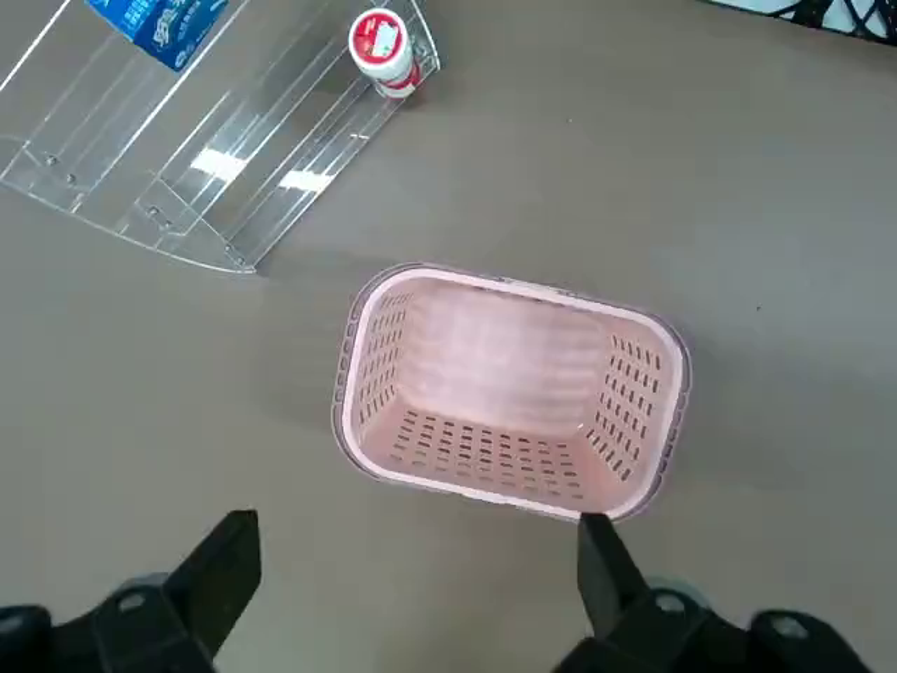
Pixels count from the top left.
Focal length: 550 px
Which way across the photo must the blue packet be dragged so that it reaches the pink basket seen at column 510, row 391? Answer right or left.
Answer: right
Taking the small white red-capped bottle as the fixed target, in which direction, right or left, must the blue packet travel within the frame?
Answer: right
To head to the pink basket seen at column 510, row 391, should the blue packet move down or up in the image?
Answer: down
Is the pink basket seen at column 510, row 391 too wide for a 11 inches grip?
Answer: no
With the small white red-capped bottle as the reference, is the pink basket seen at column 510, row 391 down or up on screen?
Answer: down
